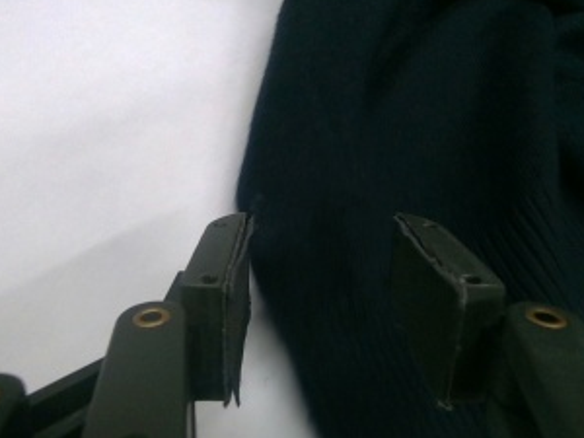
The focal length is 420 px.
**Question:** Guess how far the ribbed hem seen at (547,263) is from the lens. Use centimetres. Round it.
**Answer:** About 17 cm

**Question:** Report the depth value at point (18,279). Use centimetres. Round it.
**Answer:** About 12 cm

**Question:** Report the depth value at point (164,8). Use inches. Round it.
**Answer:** About 7 in

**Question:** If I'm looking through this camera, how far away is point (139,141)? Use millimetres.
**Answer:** About 149 mm

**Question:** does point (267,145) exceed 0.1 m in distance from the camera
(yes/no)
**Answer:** Yes

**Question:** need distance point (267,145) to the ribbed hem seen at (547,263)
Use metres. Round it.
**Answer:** About 0.12 m

